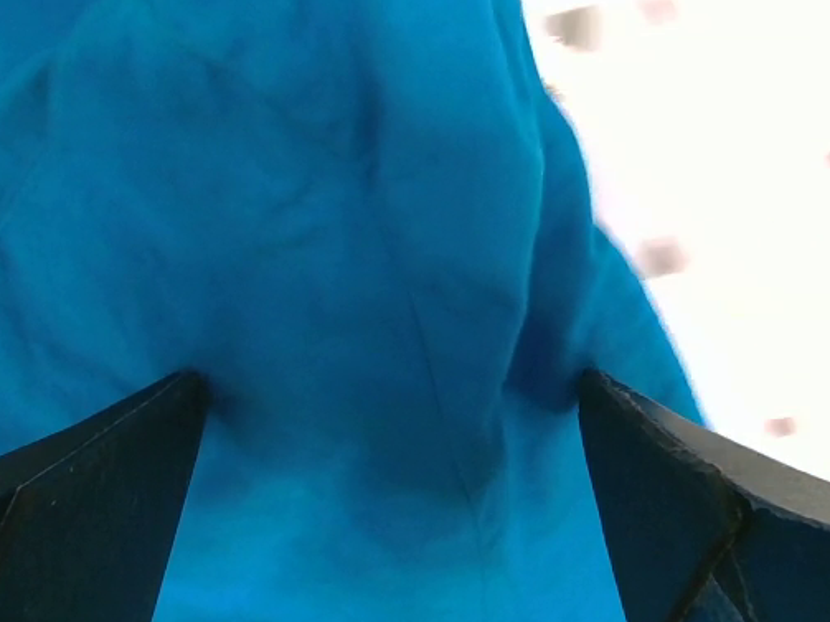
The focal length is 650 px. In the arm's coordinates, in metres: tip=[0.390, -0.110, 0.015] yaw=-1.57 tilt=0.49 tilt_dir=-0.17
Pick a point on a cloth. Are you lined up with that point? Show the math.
Cloth: pixel (228, 129)
Spot straight below the gripper: (389, 385)
Offset right in the picture ≈ -0.031 m
Offset up in the picture ≈ 0.058 m
Picture right, in the arm's axes = (cos(yaw), sin(yaw)) = (cos(-1.57), sin(-1.57)) = (0.001, -1.000)
Picture up, in the arm's axes = (-sin(yaw), cos(yaw)) = (1.000, 0.001)
Move = offset right × picture right + offset up × picture up = -0.031 × (0.001, -1.000) + 0.058 × (1.000, 0.001) = (0.058, 0.031) m
New position = tip + move = (0.390, -0.110) + (0.058, 0.031) = (0.448, -0.079) m
Length of the move = √(0.058² + 0.031²) = 0.066 m
Lined up (within 0.02 m)? 0.066 ≥ 0.02, so no
